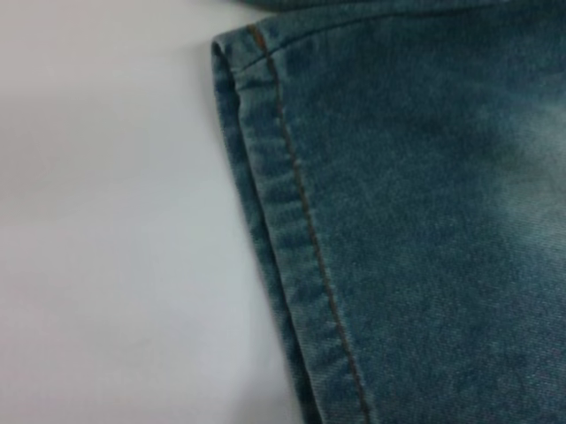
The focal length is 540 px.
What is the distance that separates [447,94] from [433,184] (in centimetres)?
3.5

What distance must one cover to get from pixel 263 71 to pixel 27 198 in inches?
4.03

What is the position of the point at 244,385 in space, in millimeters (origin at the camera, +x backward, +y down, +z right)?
(-200, 63, -12)

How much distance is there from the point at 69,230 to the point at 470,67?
0.166 meters

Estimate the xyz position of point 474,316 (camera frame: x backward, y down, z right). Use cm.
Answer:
(-20.0, 3.8, 7.3)

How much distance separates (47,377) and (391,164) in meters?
0.151

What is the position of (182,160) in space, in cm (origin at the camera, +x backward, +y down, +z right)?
(-20.9, -2.1, -3.7)

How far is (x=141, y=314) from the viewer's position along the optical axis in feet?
0.667

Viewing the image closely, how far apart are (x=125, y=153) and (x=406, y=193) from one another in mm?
109

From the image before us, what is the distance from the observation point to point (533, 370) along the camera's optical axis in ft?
0.648

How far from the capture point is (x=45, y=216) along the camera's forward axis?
20.7 centimetres

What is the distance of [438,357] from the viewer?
198 millimetres

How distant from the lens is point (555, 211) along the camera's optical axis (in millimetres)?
203

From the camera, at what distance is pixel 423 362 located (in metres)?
0.197

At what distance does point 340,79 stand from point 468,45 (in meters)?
0.051

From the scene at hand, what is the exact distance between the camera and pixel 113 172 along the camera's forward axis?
209 millimetres

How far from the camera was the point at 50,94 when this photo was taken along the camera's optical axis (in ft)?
0.695

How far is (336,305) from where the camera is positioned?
0.199m
